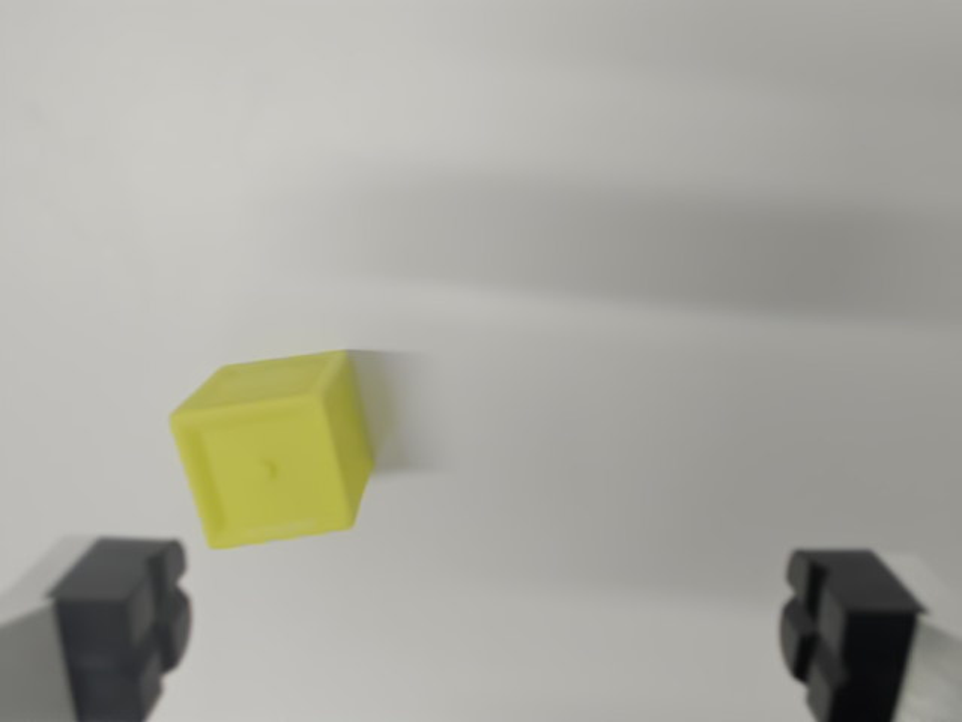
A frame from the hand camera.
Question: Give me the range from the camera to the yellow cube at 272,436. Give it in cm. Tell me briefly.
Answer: The z-distance from the camera to the yellow cube at 272,436 is 27.4 centimetres.

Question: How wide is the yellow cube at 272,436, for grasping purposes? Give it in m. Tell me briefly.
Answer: The true width of the yellow cube at 272,436 is 0.071 metres.

